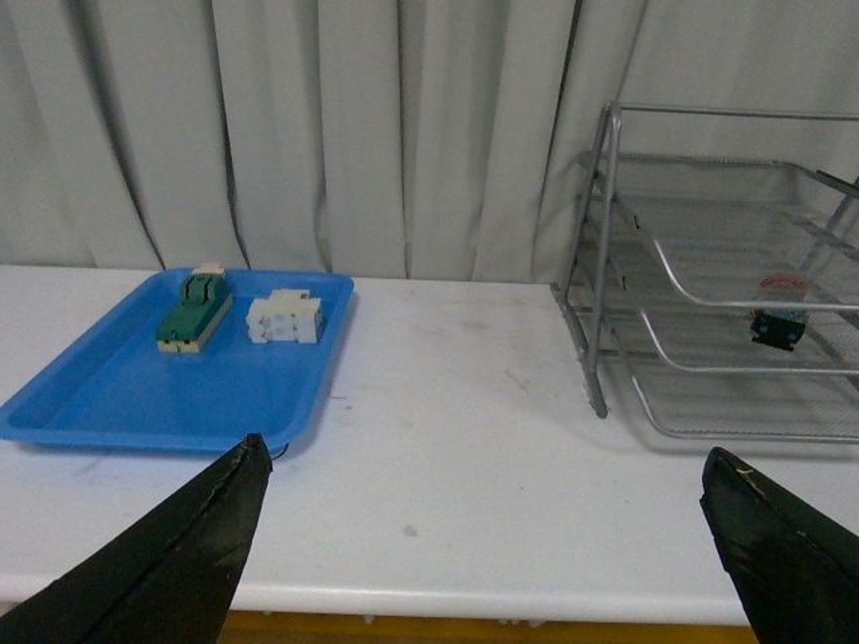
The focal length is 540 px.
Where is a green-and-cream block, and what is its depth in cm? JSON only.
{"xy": [192, 313], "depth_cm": 59.8}
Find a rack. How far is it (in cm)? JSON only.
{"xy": [597, 352], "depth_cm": 55.4}
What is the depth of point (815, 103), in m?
0.61
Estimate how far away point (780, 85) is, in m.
0.60
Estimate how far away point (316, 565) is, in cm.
36.9
